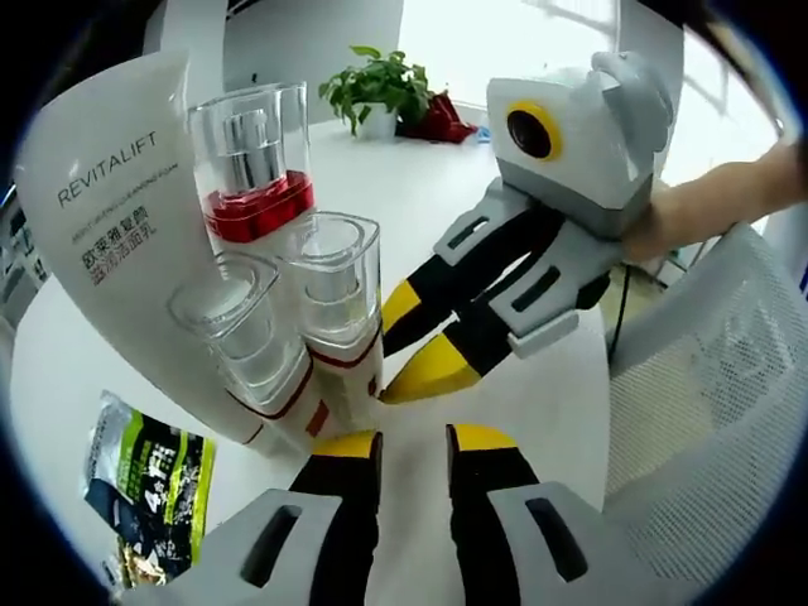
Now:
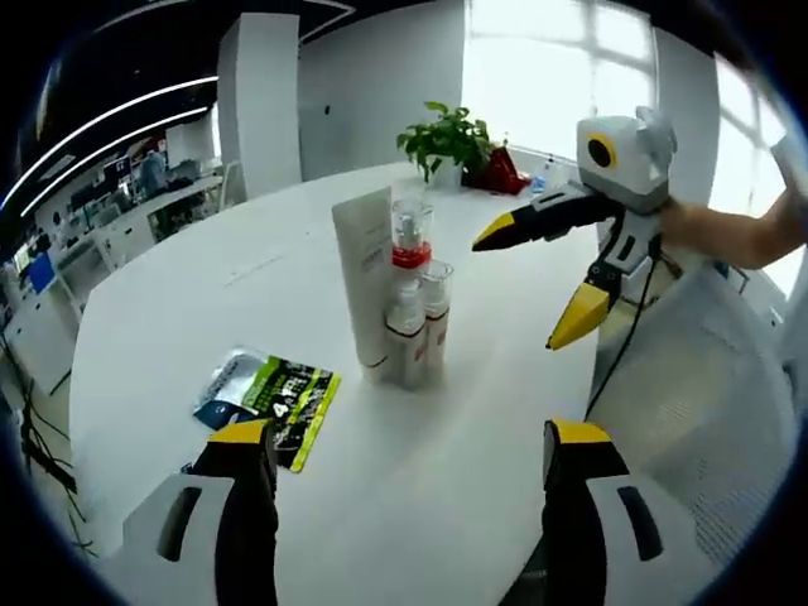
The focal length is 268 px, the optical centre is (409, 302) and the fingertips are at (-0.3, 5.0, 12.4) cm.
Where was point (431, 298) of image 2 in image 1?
[326, 317]
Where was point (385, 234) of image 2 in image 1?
[159, 163]
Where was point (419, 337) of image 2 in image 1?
[305, 403]
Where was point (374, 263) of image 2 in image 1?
[119, 250]
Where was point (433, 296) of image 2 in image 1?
[332, 309]
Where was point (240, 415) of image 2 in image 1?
[120, 504]
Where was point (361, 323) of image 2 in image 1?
[181, 386]
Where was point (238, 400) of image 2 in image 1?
[114, 480]
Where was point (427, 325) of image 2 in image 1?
[325, 374]
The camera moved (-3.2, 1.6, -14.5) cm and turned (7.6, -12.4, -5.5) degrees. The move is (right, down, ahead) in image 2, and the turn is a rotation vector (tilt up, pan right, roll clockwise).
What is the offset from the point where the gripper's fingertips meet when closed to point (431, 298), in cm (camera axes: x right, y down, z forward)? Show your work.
In image 1: (326, 317)
Lens distortion: small
Corrected for the turn = (326, 317) rotated by (-7.6, 12.4, 5.5) degrees = (383, 347)
Disparity in y = 347 - 298 = 49 px
Pixels from centre = 347 - 302 = 45 px
Depth = (focal length × move down - pixels from centre × move ahead) / disparity = (268 × 1.6 - 45 × (-14.5)) / 49 = (428.8 - (-652.5)) / 49 = 1081.3 / 49 = 22.1 cm
Right of the camera = (x - centre x) × depth / focal length = (431 - 409) × 22.1 / 268 = 1.8 cm
Down from the camera = (y - centre y) × depth / focal length = (298 - 302) × 22.1 / 268 = -0.3 cm
Offset = (right, down, depth) - fingertips = (1.8, -0.3, 22.1) - (-0.3, 5.0, 12.4) = (2.1, -5.3, 9.7) cm
Between the fingers? no
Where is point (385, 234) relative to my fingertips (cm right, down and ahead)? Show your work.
In image 1: (159, 163)
Lens distortion: too large to triangulate
Depth ≈ 20.0 cm
Right of the camera ≈ -1.8 cm
Down from the camera ≈ -5.3 cm
Offset = (right, down, depth) - fingertips = (-1.8, -5.3, 20.0) - (-0.3, 5.0, 12.4) = (-1.5, -10.3, 7.6) cm
Between the fingers? no
